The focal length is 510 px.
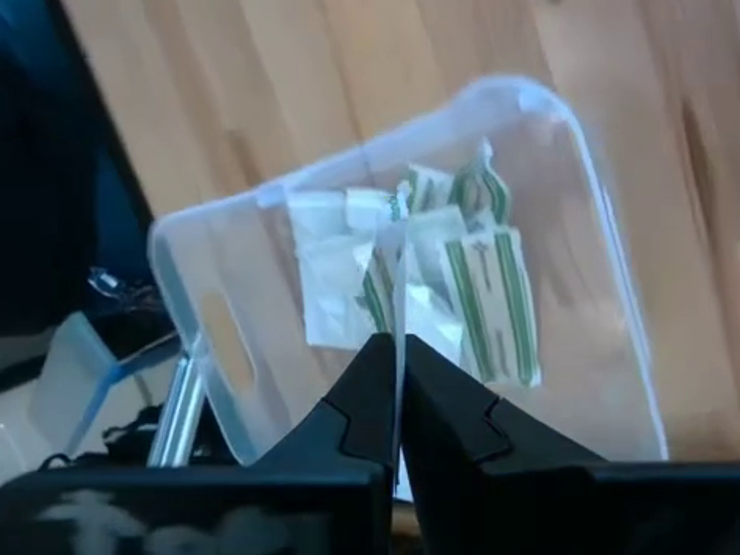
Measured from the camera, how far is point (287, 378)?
33.7 cm

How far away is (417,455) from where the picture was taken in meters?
0.088

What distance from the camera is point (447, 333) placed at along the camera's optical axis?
24.9cm

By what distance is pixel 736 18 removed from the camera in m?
0.169

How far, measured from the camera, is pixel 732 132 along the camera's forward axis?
179mm

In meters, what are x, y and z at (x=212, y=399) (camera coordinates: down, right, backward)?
(0.087, -0.114, -0.365)

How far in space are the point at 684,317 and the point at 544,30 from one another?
12.6 centimetres

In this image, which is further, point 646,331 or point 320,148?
point 320,148

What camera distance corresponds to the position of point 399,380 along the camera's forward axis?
88 millimetres

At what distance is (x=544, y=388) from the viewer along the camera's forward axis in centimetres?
24.4

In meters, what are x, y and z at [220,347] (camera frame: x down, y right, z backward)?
(0.050, -0.108, -0.364)

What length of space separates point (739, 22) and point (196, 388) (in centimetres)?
35.1

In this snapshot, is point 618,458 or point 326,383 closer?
point 618,458

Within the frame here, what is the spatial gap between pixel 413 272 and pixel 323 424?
0.180 meters

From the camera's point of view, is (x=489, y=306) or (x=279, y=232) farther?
(x=279, y=232)

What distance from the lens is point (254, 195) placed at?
301mm

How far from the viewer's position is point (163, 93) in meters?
0.312

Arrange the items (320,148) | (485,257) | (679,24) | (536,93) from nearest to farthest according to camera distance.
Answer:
(679,24) → (536,93) → (485,257) → (320,148)

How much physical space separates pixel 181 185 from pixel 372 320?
162 millimetres

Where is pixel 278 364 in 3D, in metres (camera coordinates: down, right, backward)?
(0.057, -0.061, -0.337)

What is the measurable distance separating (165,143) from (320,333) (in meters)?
0.161

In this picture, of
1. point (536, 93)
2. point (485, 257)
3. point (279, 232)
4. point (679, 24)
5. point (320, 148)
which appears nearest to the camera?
point (679, 24)

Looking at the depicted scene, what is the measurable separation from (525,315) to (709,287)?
0.233ft
